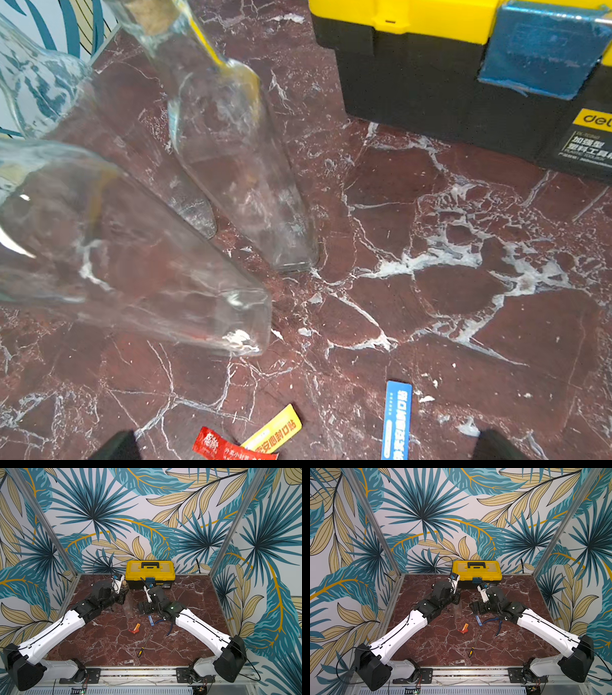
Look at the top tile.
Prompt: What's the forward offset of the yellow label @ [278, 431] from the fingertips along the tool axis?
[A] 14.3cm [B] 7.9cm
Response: [A]

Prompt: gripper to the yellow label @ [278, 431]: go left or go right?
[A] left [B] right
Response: [A]

